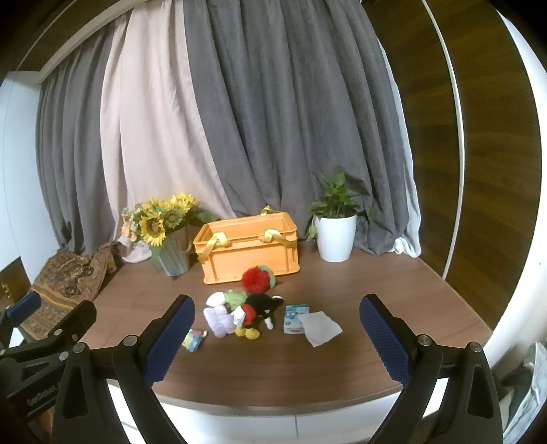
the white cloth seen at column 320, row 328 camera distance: 39.3 centimeters.
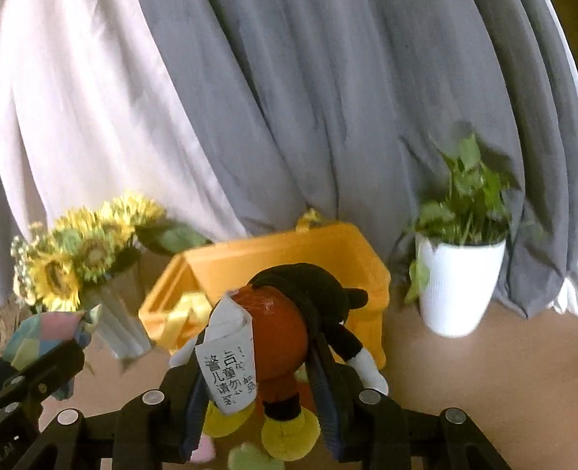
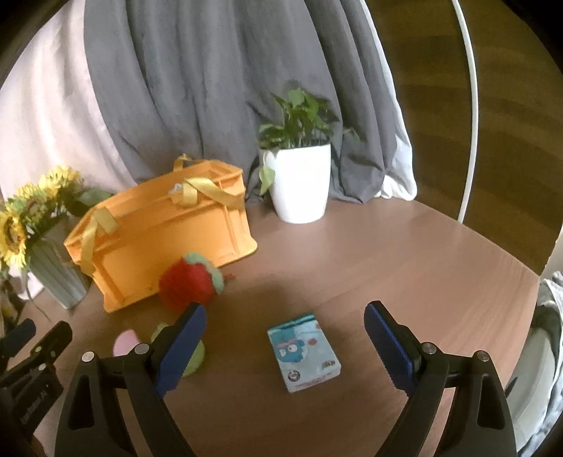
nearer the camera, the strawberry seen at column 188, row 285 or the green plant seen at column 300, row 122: The strawberry.
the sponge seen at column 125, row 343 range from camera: 18.5 centimeters.
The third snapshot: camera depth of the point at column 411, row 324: 21.2 centimeters.
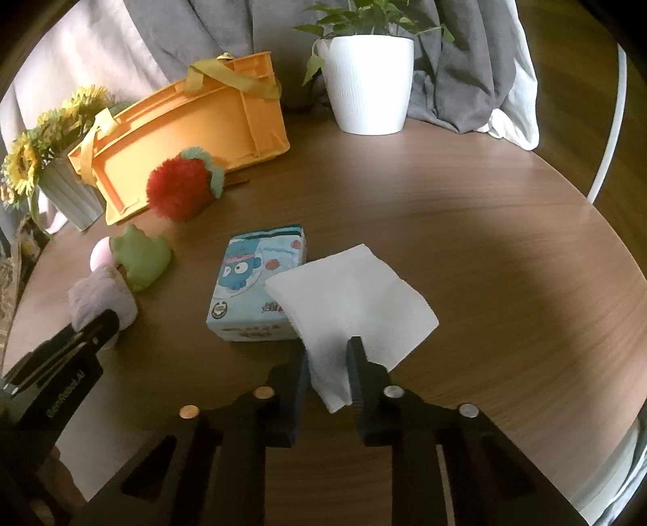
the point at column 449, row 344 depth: 13.0 centimeters.
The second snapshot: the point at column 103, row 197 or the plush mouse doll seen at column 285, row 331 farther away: The point at column 103, row 197.
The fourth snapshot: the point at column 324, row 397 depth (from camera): 11.6 centimeters.
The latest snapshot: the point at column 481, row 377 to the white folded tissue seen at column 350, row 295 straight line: 9.2 centimeters.
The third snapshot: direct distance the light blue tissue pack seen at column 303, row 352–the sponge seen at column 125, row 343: 20.8 centimeters.
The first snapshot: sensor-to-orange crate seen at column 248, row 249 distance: 57.6 centimeters.
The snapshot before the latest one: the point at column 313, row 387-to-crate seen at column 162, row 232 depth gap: 9.3 centimeters.
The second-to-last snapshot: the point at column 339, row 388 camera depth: 16.7 centimeters.
